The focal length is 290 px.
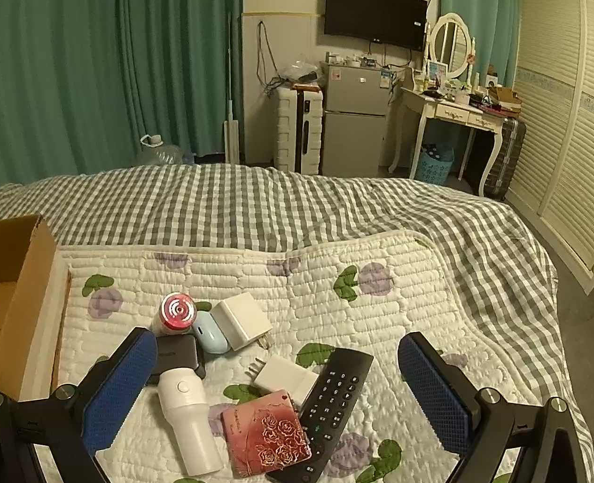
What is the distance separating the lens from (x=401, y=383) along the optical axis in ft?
0.800

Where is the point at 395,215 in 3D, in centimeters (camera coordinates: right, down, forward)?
(15.5, -4.1, 43.9)

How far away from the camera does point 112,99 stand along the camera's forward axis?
1.551 metres

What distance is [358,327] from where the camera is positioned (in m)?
0.303

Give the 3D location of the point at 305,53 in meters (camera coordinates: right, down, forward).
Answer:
(0.076, -1.285, 1.692)

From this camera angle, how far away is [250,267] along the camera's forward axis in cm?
34.1

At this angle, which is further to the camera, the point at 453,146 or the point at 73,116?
the point at 453,146

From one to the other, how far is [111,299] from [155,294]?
0.059m

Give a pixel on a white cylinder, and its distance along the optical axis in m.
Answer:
(187, 415), 0.196 m

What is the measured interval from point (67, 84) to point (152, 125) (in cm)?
92.3

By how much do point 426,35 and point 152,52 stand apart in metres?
1.956

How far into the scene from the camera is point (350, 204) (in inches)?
18.40

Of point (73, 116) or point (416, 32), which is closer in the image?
point (73, 116)

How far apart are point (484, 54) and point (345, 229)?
7.549 feet

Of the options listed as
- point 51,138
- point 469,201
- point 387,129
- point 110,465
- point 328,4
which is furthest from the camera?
point 387,129

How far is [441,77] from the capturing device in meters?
1.648

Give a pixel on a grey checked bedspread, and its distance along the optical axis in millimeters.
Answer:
(279, 209), 442 millimeters

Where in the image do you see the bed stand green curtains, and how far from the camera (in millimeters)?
[67, 49], 928 millimeters

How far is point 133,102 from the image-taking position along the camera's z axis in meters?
1.755

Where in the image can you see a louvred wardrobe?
(584, 119)

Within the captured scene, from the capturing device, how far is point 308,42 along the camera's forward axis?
5.392ft

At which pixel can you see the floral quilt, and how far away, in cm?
[373,307], 31.5 cm

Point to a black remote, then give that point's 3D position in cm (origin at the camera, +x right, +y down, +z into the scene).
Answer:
(326, 406), at (2.8, 14.8, 23.1)
